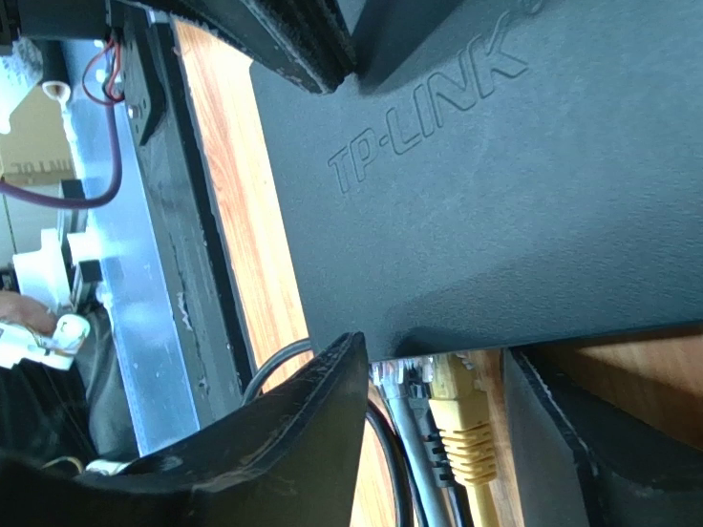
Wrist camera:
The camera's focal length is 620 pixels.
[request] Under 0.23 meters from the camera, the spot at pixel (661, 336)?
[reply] Yes
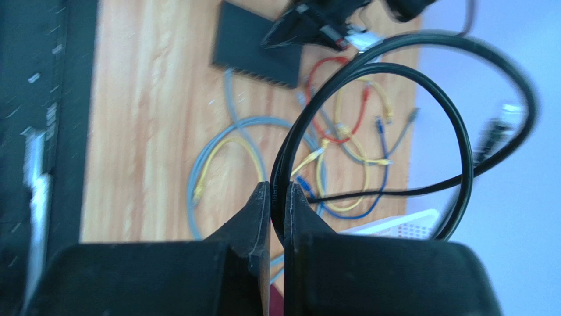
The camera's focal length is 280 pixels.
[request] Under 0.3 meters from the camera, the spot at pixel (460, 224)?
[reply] No
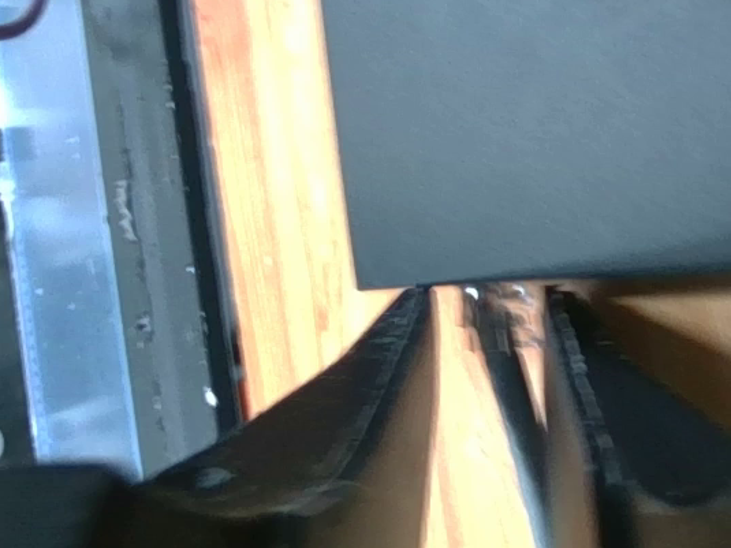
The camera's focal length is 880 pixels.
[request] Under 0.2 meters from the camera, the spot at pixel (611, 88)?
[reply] Yes
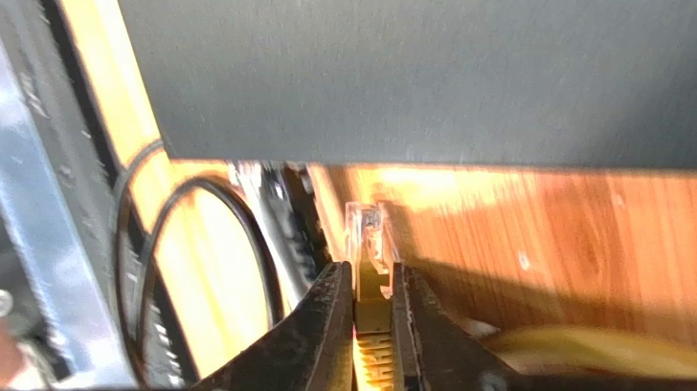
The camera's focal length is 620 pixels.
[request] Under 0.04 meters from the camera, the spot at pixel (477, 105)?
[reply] No
